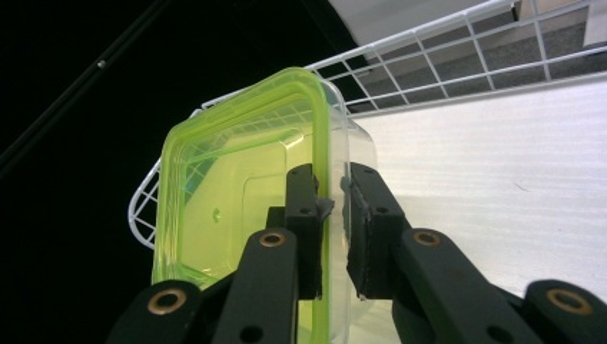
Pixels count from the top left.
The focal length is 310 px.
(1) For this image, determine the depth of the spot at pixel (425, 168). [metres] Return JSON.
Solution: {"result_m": 0.169}
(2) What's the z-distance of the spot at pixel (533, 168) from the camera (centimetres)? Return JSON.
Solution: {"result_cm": 13.4}
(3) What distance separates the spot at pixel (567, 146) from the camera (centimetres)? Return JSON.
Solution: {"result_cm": 13.0}
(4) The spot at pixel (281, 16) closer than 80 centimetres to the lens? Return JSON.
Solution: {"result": false}
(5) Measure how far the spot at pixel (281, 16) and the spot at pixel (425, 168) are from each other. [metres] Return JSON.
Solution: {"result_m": 1.255}
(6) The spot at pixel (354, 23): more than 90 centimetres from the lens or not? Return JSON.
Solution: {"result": true}
